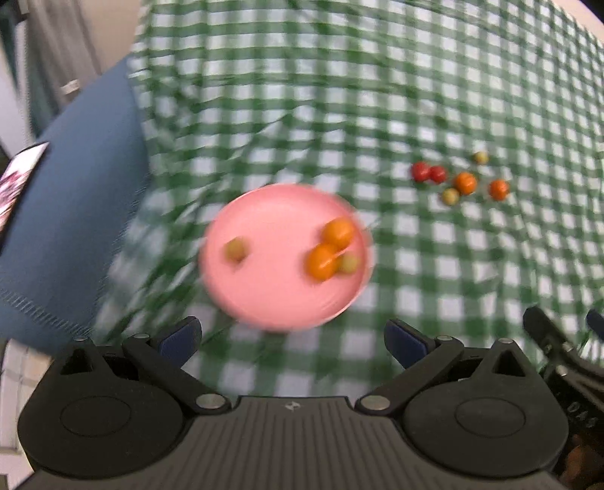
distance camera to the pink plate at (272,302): 31.7 centimetres
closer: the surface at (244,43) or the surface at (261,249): The surface at (261,249)
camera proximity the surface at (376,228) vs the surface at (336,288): The surface at (336,288)
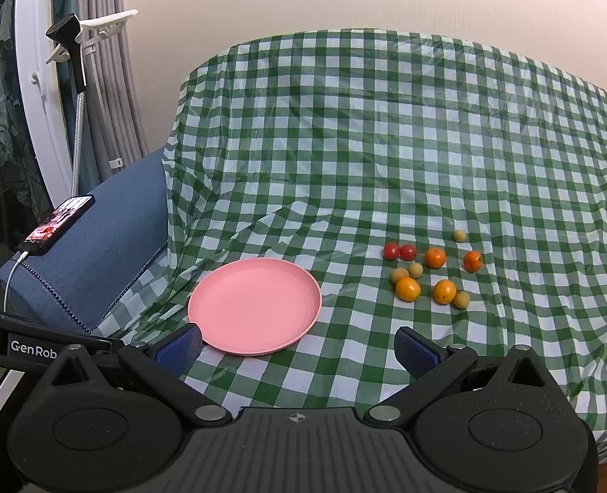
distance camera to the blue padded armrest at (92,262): 36.1 centimetres
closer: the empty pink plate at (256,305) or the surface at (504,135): The empty pink plate at (256,305)
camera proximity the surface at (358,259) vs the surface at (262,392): The surface at (262,392)
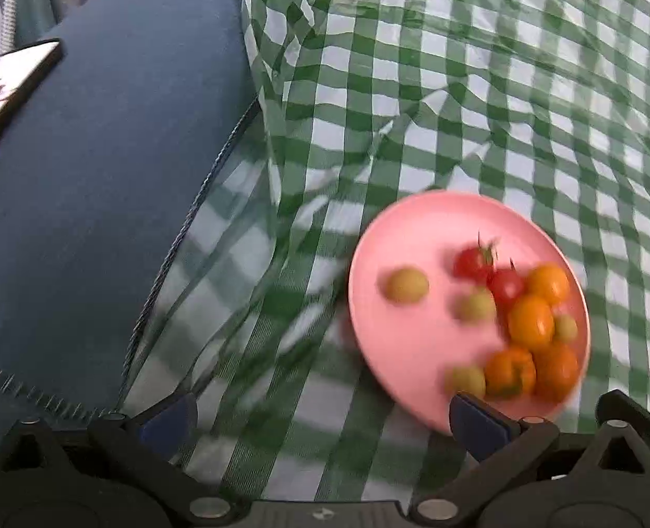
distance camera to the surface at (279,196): 29.4 centimetres
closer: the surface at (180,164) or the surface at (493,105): The surface at (180,164)
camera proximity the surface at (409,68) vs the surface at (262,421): The surface at (262,421)
